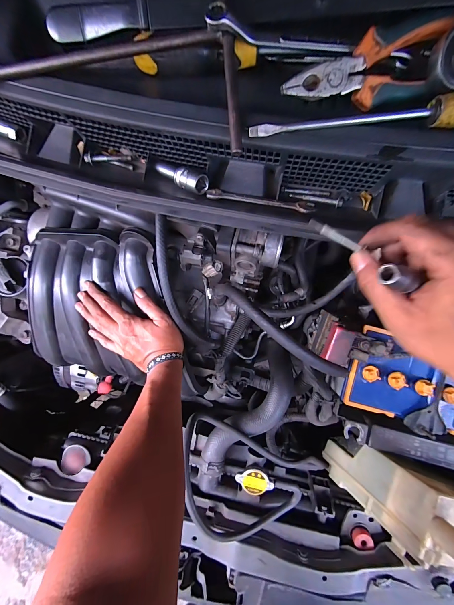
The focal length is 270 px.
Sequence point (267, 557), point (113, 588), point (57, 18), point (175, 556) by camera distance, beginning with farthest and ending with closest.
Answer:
1. point (267, 557)
2. point (57, 18)
3. point (175, 556)
4. point (113, 588)

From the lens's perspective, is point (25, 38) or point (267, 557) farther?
point (267, 557)

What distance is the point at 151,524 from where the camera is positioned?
0.676 ft

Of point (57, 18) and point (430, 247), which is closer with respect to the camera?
point (430, 247)

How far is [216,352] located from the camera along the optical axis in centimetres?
46.7

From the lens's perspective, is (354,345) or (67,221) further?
(67,221)

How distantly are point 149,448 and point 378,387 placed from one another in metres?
0.339

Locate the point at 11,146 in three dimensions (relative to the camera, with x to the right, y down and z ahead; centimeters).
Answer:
(-26.7, -19.4, 34.0)

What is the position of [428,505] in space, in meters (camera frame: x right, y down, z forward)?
(0.259, 0.261, 0.353)

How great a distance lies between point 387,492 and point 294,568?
0.197 meters

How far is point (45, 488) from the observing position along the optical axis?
1.594 feet

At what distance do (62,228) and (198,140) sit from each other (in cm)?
28.7

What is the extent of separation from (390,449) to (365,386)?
0.130 metres

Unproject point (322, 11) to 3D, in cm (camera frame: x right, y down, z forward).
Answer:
(8.0, -24.4, 23.0)

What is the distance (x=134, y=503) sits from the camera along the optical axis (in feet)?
0.686

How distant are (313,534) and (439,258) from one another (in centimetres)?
51.0

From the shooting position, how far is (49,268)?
44.5 centimetres

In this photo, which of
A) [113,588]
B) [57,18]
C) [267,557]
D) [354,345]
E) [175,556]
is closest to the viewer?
[113,588]

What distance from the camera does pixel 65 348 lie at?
19.07 inches

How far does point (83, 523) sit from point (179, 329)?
24.8cm

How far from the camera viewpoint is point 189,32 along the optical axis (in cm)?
22.8

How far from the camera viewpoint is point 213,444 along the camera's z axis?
493 millimetres

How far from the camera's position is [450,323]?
178mm
